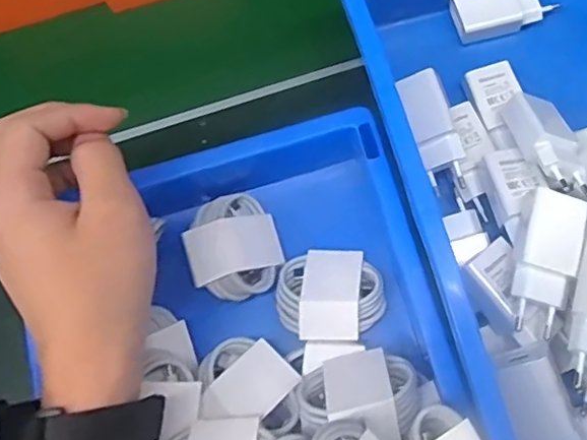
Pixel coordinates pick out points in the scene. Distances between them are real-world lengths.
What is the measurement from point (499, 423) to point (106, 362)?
0.185 m

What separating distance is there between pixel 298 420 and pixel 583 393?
0.166 m

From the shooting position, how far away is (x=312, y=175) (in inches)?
16.12

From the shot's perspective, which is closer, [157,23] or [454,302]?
[454,302]

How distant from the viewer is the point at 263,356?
0.365 meters

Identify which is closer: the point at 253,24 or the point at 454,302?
the point at 454,302

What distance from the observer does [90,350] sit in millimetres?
296

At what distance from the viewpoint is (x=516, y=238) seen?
1.130ft

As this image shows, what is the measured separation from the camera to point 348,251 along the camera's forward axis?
38.5cm

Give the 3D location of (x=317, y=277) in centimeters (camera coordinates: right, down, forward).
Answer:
(1.9, 3.4, 37.7)

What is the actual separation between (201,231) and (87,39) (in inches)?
10.07

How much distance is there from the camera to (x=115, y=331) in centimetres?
30.0

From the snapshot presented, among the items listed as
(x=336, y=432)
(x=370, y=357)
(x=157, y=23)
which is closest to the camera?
(x=336, y=432)

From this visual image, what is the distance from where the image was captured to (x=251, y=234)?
1.293 feet

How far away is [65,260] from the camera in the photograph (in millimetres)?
290

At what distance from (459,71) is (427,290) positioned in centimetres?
18.1

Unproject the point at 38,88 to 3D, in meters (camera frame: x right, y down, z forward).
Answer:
(-0.207, -0.116, 0.550)

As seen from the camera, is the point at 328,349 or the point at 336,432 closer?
the point at 336,432

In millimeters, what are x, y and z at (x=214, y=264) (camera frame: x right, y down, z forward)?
(-42, 24, 380)

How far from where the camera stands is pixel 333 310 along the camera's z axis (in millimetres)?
369

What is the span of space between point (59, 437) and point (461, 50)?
0.334 meters

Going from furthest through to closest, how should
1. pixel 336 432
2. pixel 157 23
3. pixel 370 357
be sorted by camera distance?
pixel 157 23, pixel 370 357, pixel 336 432

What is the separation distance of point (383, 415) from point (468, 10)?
0.279m
